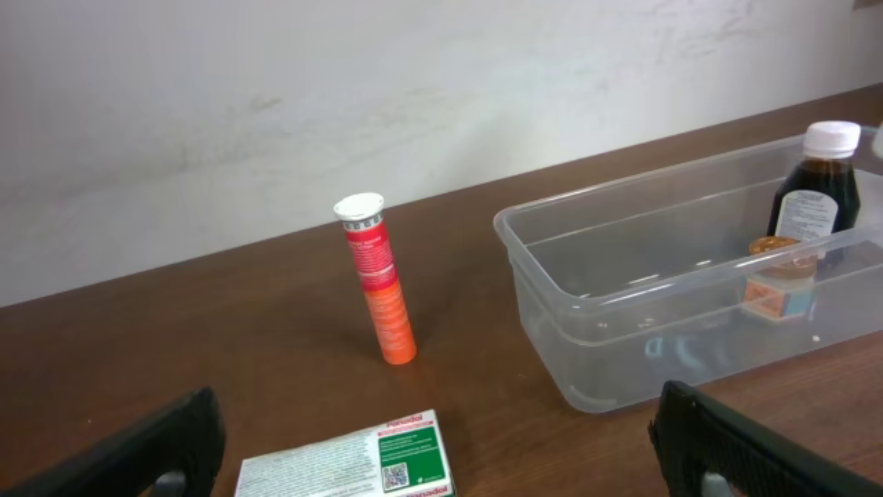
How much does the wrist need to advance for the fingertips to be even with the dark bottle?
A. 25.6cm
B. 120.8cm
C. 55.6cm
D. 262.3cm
A
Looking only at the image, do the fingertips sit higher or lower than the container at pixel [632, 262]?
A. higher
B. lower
B
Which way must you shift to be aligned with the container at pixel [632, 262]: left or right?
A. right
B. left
A
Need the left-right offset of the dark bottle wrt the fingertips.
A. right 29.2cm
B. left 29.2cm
A
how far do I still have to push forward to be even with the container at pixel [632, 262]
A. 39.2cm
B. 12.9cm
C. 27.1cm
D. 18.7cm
C
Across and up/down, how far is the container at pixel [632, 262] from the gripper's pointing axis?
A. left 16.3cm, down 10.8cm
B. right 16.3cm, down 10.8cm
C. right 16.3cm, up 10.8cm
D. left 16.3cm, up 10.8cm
B
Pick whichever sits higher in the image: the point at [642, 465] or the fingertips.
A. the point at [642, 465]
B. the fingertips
B
